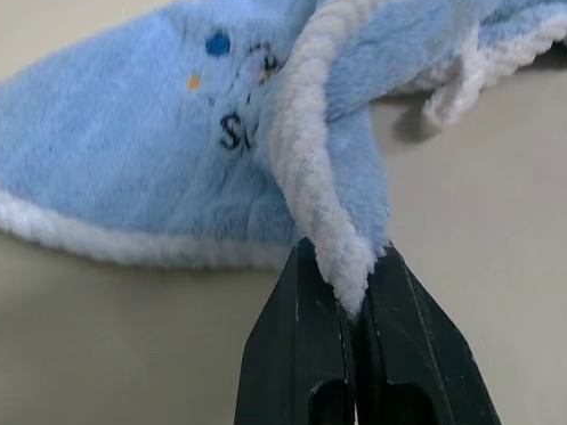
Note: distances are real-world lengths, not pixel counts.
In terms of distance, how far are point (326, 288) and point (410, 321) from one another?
0.043 ft

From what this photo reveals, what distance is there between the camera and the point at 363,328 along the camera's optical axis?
6.8cm

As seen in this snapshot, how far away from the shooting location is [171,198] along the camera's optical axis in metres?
0.14

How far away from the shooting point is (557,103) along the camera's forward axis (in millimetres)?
154

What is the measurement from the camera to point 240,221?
5.03 inches

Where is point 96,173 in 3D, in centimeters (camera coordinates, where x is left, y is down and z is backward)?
(5.7, -1.2, -13.8)

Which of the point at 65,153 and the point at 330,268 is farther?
the point at 65,153

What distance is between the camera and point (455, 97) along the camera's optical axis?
14.0cm

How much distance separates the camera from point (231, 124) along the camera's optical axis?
14.7 cm

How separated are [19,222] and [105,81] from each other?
0.06 metres

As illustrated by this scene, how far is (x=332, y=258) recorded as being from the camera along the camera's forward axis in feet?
0.23

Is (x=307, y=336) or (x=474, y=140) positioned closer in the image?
(x=307, y=336)

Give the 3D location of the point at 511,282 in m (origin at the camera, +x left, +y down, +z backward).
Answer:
(-0.061, 0.019, -0.118)

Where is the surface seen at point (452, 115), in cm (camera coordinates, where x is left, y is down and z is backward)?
(-5.5, -3.2, -14.4)

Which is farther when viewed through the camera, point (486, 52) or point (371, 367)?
point (486, 52)

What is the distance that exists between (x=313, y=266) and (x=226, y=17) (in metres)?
0.12

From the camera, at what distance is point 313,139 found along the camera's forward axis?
0.236 ft

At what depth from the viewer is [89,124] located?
145 millimetres

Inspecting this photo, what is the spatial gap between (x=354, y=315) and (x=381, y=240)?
0.01 metres

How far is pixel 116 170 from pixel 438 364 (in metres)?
0.11

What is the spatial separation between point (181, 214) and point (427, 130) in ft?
0.28
